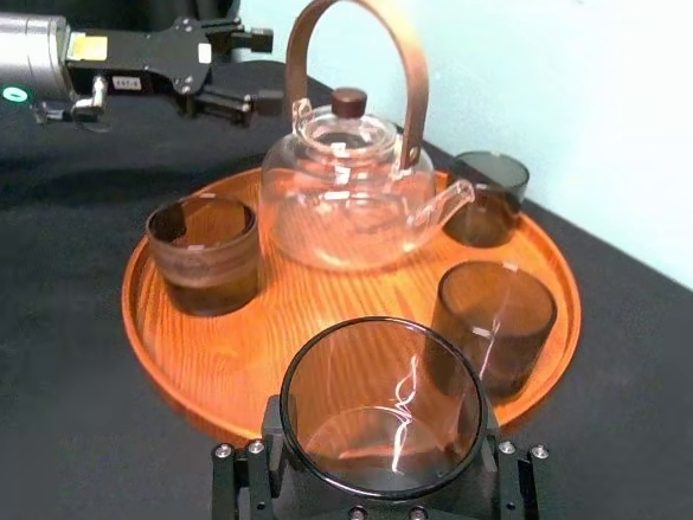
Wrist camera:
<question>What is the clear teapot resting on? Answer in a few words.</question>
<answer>A round wooden tray</answer>
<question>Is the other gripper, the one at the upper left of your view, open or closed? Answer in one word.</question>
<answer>Open</answer>
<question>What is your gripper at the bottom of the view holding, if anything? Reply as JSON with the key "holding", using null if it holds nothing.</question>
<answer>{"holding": "dark transparent cup"}</answer>
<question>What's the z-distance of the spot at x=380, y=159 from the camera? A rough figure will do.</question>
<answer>0.33 m</answer>
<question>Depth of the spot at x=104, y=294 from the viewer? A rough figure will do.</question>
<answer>0.34 m</answer>
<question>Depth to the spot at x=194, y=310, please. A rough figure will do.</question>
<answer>0.31 m</answer>
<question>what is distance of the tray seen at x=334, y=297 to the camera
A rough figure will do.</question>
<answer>0.34 m</answer>
